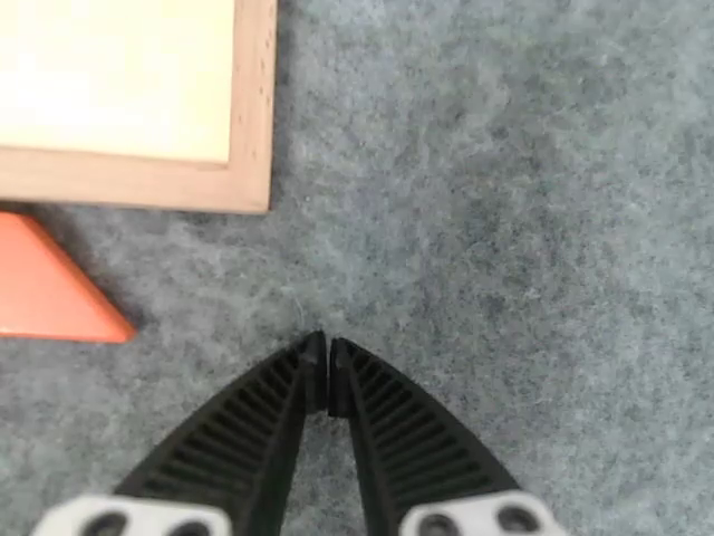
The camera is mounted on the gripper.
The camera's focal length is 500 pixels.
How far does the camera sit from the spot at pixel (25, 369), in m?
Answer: 0.113
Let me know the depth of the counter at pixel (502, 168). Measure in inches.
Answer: 5.4
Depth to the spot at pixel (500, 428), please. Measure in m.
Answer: 0.140
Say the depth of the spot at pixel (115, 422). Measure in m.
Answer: 0.117
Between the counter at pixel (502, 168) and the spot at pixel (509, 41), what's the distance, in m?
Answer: 0.034
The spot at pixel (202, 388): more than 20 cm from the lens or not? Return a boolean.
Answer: false
